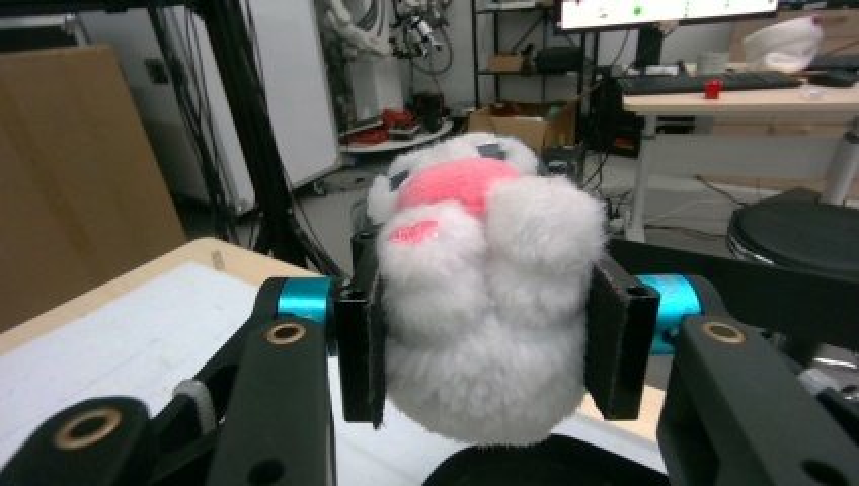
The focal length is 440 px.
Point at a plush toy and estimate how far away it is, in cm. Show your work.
Position in the image: (491, 244)
Edge pixels: (383, 300), (589, 279)
Span in pixels = sqrt((589 - 383)**2 + (300 - 279)**2) = 207 px
Physical span ~ 3.9 cm
Depth = focal length * physical span / span in pixels = 440 * 3.9 / 207 = 8.3 cm
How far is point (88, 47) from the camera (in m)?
1.526
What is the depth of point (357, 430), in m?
0.334
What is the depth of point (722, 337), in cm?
6.6
